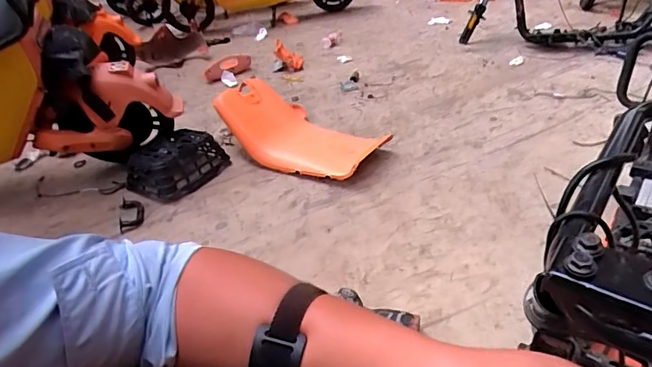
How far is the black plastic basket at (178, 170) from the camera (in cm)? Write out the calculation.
Opposite edges: (128, 190), (213, 136)
Physical size ~ 37.0 cm
Size in the image = sqrt((213 - 128)**2 + (190 - 136)**2) = 101 px
Focal length ~ 440 px
Distance from the camera = focal length * physical size / size in the image = 440 * 37.0 / 101 = 161.2 cm
